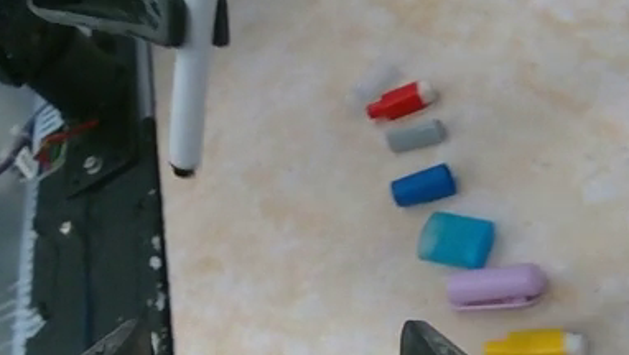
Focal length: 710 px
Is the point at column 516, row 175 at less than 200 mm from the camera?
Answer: no
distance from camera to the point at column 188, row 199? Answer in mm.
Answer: The point at column 188, row 199 appears at a camera distance of 481 mm.
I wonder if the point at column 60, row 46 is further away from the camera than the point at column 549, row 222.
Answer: yes
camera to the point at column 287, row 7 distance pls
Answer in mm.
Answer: Measured from the camera, the point at column 287, row 7 is 547 mm away.
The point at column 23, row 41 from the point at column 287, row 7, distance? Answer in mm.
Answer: Going straight from the point at column 23, row 41 to the point at column 287, row 7 covers 191 mm.
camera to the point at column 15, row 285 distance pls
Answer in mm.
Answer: Seen from the camera, the point at column 15, row 285 lies at a depth of 518 mm.
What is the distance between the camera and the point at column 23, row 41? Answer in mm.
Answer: The distance between the lens and the point at column 23, row 41 is 504 mm.
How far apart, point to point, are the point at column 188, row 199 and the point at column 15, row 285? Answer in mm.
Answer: The real-world distance between the point at column 188, row 199 and the point at column 15, row 285 is approximately 156 mm.
